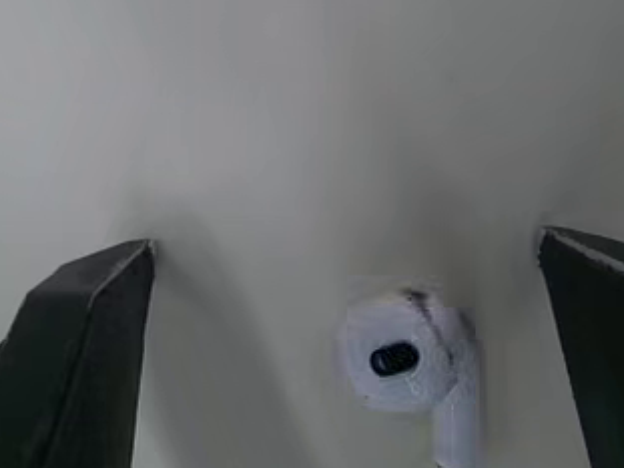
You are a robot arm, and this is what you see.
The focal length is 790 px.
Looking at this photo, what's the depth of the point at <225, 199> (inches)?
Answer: roughly 4.0 inches
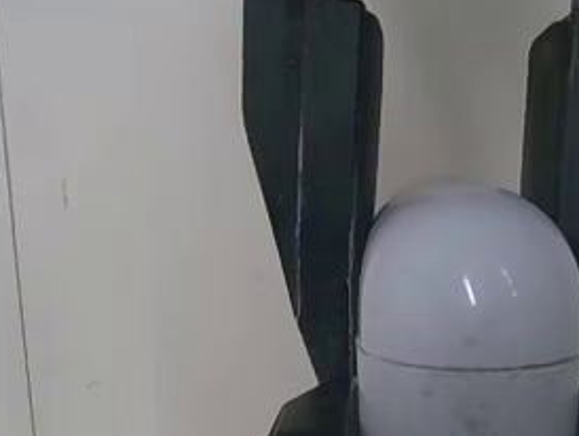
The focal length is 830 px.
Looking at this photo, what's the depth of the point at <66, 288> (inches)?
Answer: roughly 11.1 inches
